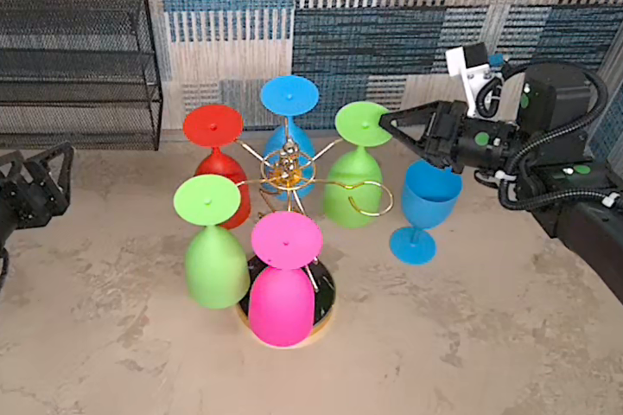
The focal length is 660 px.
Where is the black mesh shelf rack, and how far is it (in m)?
(41, 36), 1.102 m
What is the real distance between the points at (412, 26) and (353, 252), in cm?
39.3
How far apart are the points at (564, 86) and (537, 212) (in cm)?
12.8
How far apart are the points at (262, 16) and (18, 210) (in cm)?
56.9
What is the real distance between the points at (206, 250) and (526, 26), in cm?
70.5
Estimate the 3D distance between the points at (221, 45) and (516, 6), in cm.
48.9
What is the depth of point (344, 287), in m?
1.02
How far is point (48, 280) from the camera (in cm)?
104.7
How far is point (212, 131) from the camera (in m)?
0.81
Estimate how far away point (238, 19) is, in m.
1.08
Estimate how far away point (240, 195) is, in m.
0.74
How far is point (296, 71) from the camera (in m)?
1.17
